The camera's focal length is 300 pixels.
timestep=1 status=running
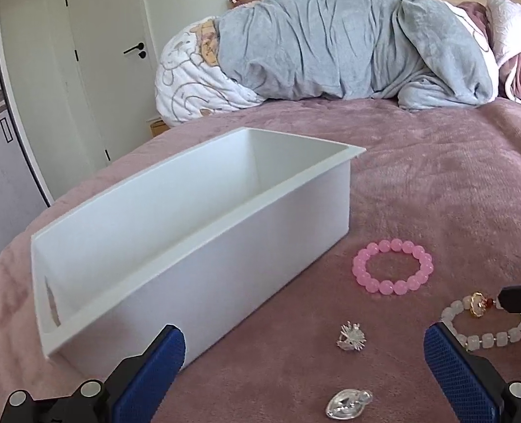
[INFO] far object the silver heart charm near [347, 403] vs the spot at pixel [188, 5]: The spot at pixel [188, 5].
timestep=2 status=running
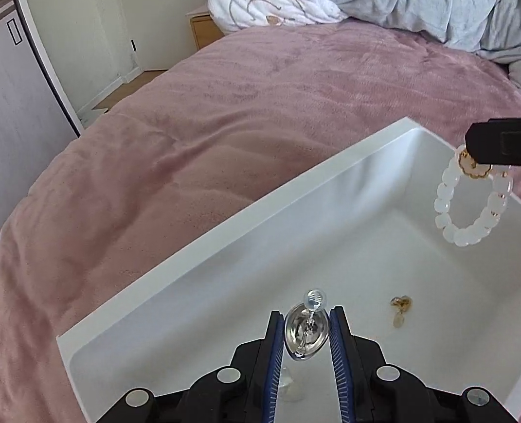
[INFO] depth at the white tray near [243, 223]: 6.4 inches.
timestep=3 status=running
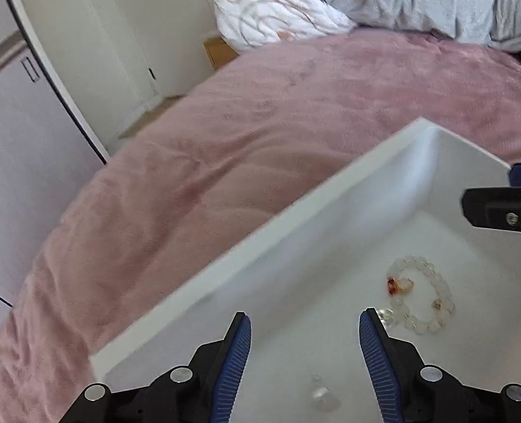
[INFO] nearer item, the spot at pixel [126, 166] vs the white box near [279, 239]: The white box near [279, 239].
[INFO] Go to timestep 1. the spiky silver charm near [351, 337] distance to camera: 7.2 inches.
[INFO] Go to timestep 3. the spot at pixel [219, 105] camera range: 18.8 inches.
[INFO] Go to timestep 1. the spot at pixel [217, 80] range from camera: 34.2 inches.
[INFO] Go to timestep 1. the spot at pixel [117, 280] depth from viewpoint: 12.1 inches.
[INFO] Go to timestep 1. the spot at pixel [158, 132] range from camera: 60.1 inches.
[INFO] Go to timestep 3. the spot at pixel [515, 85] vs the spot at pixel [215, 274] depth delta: 8.3 inches.
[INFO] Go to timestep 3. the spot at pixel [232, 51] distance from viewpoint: 47.1 inches.
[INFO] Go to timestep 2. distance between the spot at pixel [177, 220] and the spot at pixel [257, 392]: 9.3 inches.
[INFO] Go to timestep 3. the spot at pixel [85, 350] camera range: 9.7 inches.
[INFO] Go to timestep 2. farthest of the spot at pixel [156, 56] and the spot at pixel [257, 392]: The spot at pixel [156, 56].
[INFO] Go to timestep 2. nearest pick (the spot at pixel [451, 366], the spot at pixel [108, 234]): The spot at pixel [451, 366].
